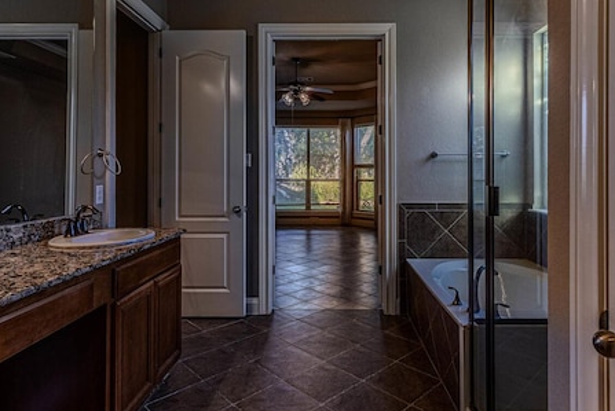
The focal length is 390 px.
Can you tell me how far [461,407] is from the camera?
1920 mm

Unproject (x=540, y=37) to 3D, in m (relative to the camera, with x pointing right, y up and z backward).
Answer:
(1.09, 0.79, -1.75)

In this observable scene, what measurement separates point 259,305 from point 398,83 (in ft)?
7.27

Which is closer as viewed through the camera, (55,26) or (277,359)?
(55,26)

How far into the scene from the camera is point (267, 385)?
228 cm

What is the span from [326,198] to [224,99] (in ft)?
19.7

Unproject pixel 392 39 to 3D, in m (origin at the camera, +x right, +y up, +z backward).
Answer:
(0.72, 1.40, -3.17)

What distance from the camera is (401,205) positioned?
3290 mm

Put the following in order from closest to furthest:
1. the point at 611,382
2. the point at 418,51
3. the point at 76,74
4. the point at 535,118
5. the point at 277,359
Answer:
the point at 611,382 → the point at 535,118 → the point at 76,74 → the point at 277,359 → the point at 418,51

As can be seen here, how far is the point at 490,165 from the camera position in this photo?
1.70 meters

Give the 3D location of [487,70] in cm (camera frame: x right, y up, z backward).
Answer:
(81, 61, -170)

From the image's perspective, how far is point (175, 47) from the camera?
3.12 meters

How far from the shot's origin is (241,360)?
101 inches

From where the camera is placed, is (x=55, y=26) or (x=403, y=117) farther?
(x=403, y=117)

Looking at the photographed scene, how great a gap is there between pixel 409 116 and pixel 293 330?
6.47ft

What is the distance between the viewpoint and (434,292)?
2.46 metres

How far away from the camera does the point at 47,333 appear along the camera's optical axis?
132 centimetres

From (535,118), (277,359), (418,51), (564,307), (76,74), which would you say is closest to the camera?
(564,307)

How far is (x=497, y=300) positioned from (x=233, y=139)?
2242 millimetres

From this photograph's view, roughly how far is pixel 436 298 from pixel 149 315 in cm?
161

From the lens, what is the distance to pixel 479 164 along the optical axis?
5.90ft

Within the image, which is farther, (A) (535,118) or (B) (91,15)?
(B) (91,15)

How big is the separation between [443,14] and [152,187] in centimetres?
282
